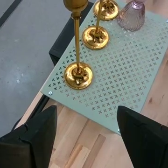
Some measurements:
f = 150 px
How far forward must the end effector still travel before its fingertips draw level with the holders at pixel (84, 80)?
23 cm

